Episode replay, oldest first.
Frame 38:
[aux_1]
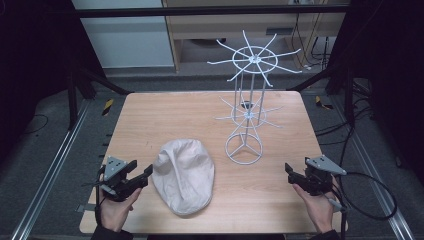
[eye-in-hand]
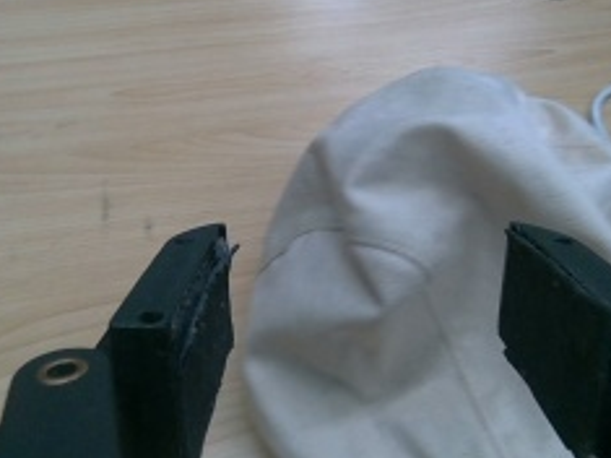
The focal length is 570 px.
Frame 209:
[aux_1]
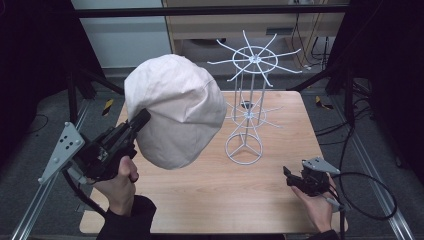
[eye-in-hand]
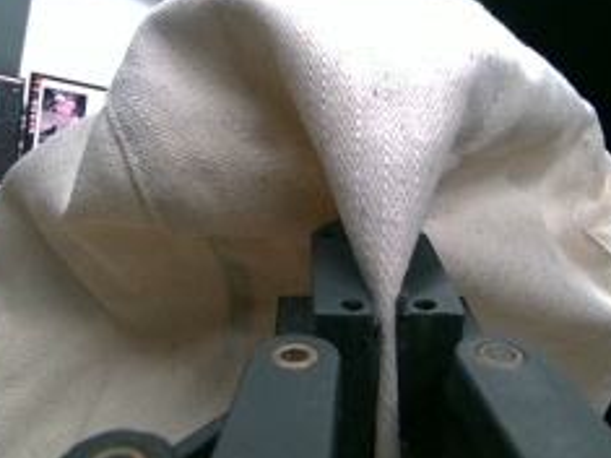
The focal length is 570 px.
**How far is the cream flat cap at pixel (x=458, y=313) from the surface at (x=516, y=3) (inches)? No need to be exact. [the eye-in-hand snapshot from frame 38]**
15in

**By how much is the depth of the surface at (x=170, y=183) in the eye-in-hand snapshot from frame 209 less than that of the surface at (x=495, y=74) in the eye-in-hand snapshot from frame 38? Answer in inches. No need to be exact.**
12in

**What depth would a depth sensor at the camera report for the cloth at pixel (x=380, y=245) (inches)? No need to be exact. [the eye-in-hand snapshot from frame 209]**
4in

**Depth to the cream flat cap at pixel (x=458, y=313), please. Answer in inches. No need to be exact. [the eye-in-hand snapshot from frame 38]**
7in

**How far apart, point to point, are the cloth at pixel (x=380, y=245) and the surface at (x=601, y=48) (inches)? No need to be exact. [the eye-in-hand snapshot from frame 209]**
53in

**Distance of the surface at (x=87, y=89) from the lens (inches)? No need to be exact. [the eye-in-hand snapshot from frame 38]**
14in

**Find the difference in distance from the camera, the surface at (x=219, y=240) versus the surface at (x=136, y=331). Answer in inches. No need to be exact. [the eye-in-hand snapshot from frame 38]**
1in

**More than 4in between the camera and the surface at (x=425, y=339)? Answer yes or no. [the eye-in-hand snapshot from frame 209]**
no

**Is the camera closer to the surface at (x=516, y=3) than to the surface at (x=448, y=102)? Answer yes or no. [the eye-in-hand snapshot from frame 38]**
no

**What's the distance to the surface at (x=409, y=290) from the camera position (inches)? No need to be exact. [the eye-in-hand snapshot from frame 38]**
7in

